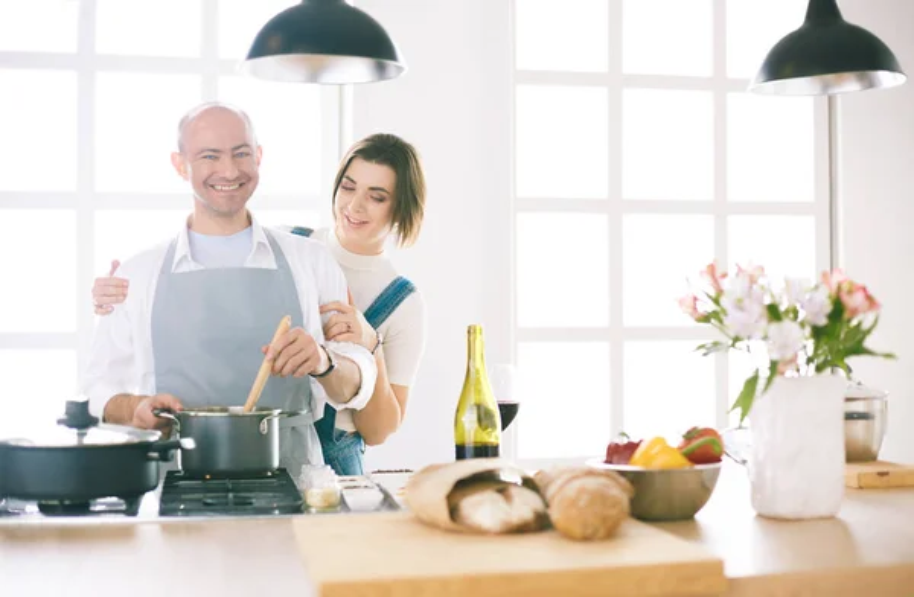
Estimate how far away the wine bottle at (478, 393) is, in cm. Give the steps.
Opposite edges: (477, 324), (477, 458)
Actual size ≈ 28.4 cm
Size in the image = 458 − 324 = 134 px
Focal length ≈ 1100 px
Distance from the camera = focal length × actual size ÷ size in the image = 1100 × 28.4 ÷ 134 = 233.1 cm
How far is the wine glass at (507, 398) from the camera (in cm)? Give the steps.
Opposite edges: (499, 364), (505, 430)
Actual size ≈ 14.9 cm
Size in the image = √((505 − 499)² + (430 − 364)²) = 66 px
Distance from the camera = focal length × actual size ÷ size in the image = 1100 × 14.9 ÷ 66 = 248.3 cm
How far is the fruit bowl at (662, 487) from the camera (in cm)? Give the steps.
Opposite edges: (587, 462), (721, 465)
Actual size ≈ 21.6 cm
Size in the image = √((721 − 587)² + (465 − 462)²) = 134 px
Distance from the camera = focal length × actual size ÷ size in the image = 1100 × 21.6 ÷ 134 = 177.3 cm
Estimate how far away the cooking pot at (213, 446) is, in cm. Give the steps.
Opposite edges: (159, 416), (281, 410)
Actual size ≈ 20.8 cm
Size in the image = √((281 − 159)² + (416 − 410)²) = 122 px
Distance from the camera = focal length × actual size ÷ size in the image = 1100 × 20.8 ÷ 122 = 187.5 cm
